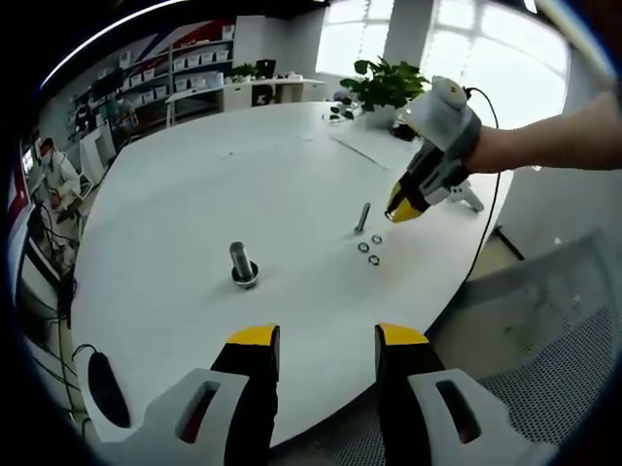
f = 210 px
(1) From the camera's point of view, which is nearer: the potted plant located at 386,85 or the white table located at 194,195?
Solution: the white table
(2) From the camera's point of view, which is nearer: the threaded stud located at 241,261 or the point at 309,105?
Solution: the threaded stud located at 241,261
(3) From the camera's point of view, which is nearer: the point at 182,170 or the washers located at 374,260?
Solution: the washers located at 374,260
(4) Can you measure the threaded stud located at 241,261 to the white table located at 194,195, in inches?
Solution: 10.2 in
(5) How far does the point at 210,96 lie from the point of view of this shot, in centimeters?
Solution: 358.4 cm
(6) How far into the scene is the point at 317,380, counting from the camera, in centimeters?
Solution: 18.7 cm
